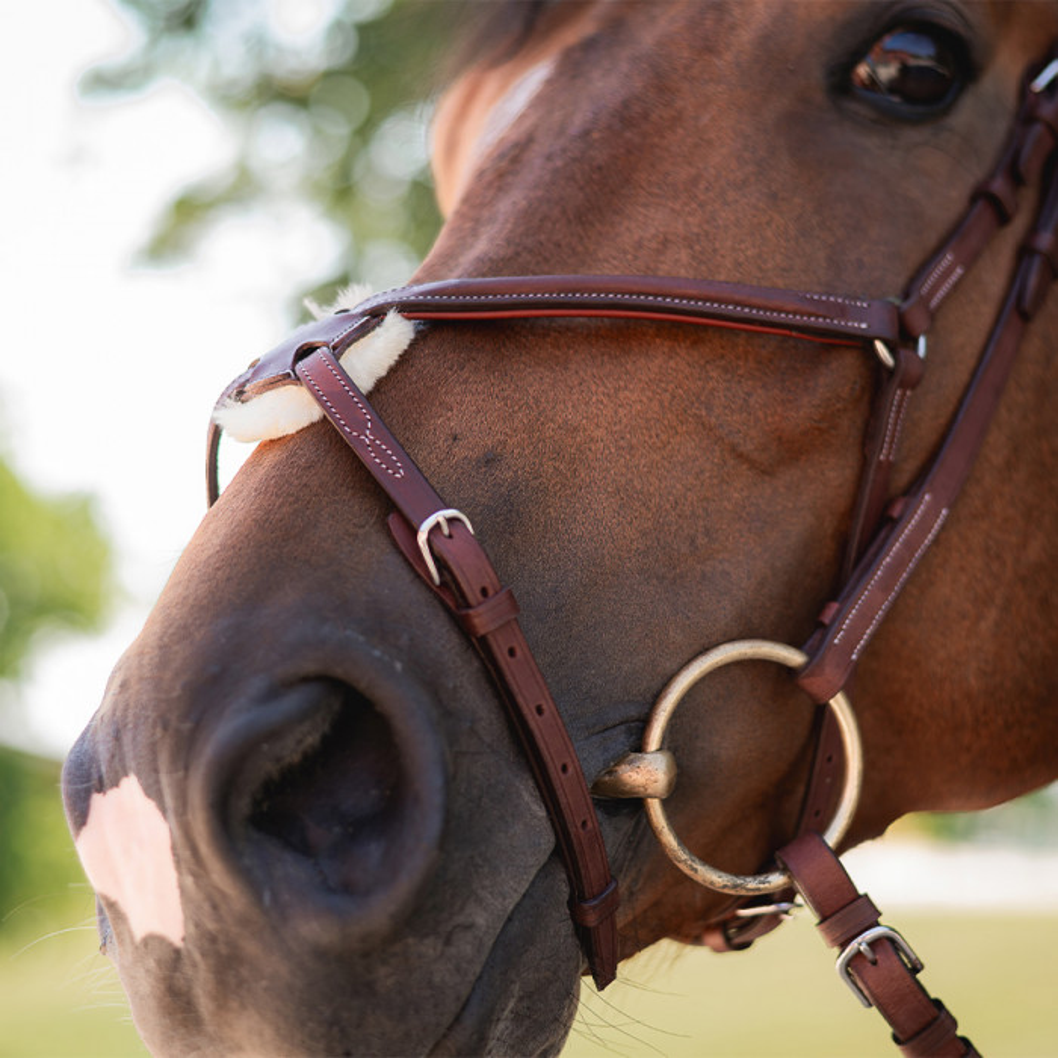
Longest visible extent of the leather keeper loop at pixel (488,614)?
1.7 centimeters
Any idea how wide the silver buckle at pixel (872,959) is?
2.4 centimeters
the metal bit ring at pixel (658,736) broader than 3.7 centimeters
Yes
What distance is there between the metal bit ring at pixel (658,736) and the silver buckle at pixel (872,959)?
10.8 centimeters
